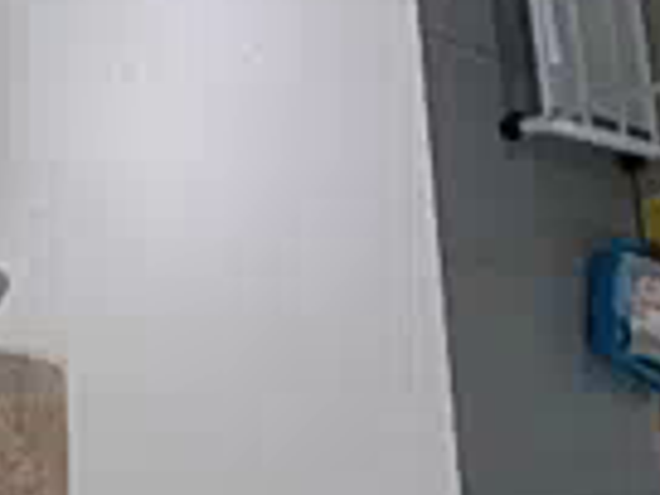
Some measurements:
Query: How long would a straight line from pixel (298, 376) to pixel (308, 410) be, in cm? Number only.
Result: 1.3
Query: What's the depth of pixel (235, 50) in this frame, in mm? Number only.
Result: 393
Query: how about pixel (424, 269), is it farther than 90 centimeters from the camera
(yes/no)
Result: No
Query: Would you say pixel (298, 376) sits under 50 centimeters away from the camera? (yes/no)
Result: Yes
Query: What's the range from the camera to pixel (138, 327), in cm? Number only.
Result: 34.3
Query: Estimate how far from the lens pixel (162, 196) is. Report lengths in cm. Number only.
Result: 36.0
